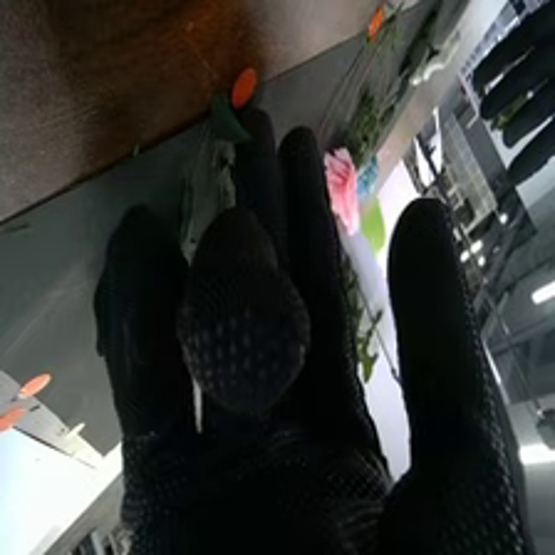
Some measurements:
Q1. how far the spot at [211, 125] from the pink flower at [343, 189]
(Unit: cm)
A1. About 15.4 cm.

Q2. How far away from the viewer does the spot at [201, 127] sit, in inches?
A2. About 5.1 in from the camera.

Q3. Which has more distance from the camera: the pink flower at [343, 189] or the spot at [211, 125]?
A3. The pink flower at [343, 189].

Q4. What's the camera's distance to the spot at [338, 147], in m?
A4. 0.284 m, roughly.

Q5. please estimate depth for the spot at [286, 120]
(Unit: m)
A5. I'd estimate 0.182 m.

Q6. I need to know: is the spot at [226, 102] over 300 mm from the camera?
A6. no

